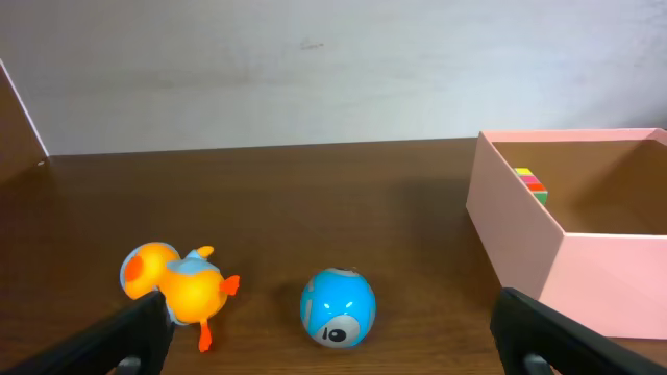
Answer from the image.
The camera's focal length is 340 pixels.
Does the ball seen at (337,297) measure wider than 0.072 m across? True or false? false
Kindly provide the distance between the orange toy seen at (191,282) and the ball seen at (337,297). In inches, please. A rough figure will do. about 5 in
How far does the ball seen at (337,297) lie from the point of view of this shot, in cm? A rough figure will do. about 24 cm
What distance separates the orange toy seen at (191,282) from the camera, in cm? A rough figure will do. about 27 cm
